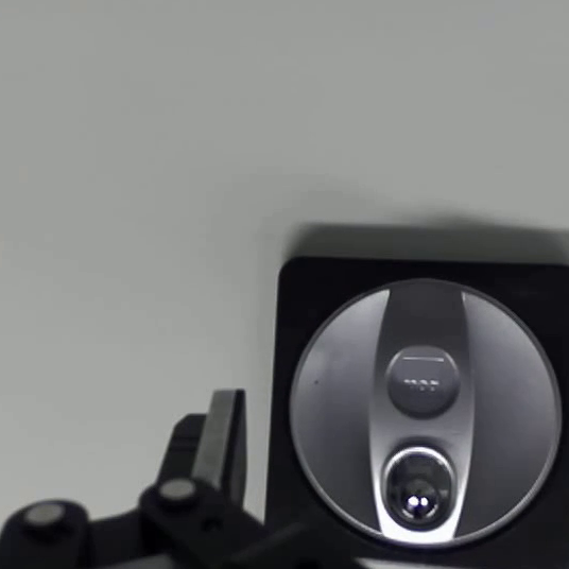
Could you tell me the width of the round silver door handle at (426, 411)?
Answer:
Probably around 7.9 cm.
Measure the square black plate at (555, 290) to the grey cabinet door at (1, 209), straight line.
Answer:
Looks like 18.1 cm.
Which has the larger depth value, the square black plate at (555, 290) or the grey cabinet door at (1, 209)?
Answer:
The grey cabinet door, it's more distant.
